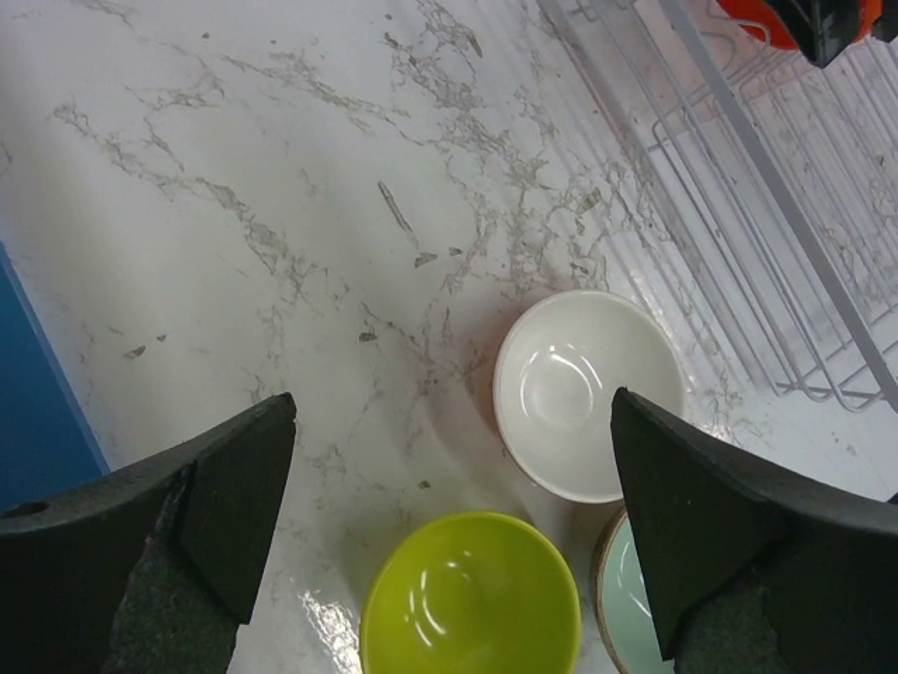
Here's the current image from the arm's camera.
Is there a lime-yellow bowl in this image? Answer: yes
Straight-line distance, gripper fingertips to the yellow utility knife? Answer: This image doesn't seem to have a yellow utility knife in it.
